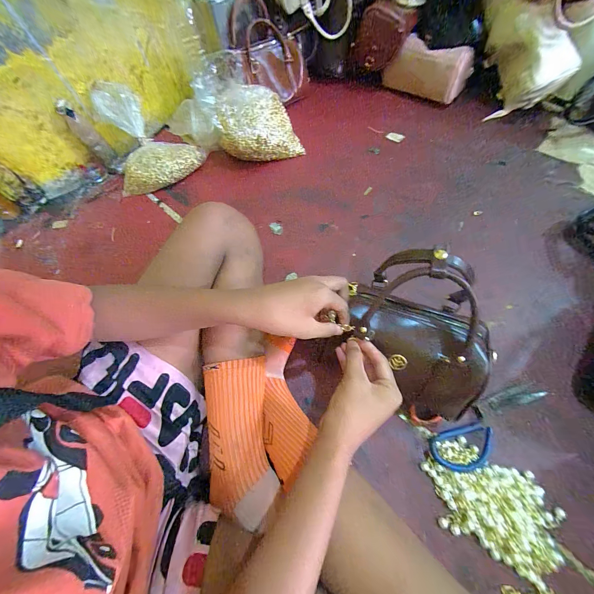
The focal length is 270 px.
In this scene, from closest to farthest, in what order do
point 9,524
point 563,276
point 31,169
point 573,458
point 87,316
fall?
point 9,524 < point 87,316 < point 573,458 < point 563,276 < point 31,169

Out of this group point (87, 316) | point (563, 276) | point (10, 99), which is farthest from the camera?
point (10, 99)

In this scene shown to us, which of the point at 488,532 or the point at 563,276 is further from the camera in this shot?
the point at 563,276

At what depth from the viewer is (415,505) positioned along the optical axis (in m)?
0.399

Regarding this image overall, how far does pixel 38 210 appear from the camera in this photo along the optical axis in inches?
30.40

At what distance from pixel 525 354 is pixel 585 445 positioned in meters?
0.145

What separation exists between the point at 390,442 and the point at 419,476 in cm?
5.6

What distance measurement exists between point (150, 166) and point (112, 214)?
0.173 meters

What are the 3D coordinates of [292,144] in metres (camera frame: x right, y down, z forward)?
(-0.014, -0.421, 0.747)

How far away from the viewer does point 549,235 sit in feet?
1.944

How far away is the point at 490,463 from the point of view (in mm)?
400

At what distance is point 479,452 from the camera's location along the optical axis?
0.402 m

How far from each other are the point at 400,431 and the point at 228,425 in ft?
0.903

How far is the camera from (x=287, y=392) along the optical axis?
43.5cm

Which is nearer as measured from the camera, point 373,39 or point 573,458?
point 573,458

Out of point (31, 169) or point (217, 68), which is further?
point (31, 169)

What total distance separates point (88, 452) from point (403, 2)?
3.974ft

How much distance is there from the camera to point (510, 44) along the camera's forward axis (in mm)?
714

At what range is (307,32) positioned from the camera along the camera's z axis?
84.4cm

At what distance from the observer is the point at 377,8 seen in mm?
725

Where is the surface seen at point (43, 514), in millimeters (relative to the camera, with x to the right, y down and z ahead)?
(-187, 161, 200)

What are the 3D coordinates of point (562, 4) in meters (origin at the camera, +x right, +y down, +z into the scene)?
(0.601, -0.662, 0.612)

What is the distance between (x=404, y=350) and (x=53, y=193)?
101.1cm
